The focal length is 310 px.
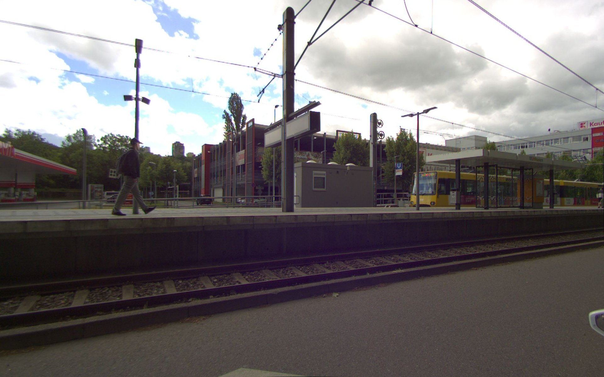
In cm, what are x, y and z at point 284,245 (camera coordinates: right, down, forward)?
(-54, 148, 864)

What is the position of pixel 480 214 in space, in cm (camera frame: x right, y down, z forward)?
(710, 91, 1245)

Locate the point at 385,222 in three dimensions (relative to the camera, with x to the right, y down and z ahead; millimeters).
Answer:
(2763, 1039, 10593)

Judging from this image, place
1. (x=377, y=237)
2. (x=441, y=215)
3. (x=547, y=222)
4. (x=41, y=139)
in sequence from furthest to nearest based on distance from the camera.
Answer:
(x=41, y=139) > (x=547, y=222) > (x=441, y=215) > (x=377, y=237)

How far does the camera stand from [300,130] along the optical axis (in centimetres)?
935

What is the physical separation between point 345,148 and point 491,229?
85.0 ft

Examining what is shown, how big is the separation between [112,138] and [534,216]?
89.8 metres

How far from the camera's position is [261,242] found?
27.2 feet

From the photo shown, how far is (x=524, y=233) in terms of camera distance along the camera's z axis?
41.9 feet

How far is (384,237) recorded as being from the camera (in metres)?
10.6

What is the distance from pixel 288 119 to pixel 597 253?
9.51 metres

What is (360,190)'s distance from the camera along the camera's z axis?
19802 millimetres

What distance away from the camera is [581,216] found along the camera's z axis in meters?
19.2

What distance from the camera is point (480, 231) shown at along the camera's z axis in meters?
13.6

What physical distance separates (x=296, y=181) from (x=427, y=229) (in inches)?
331

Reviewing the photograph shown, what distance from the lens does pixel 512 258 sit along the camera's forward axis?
7.29 m

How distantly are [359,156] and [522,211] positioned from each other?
26385 mm

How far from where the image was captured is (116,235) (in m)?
6.66

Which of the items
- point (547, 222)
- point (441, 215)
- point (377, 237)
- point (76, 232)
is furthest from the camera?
point (547, 222)

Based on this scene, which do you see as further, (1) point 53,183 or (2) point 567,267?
(1) point 53,183

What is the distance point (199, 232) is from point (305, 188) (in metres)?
10.7

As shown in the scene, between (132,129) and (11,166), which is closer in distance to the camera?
(132,129)

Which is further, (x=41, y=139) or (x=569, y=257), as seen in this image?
(x=41, y=139)
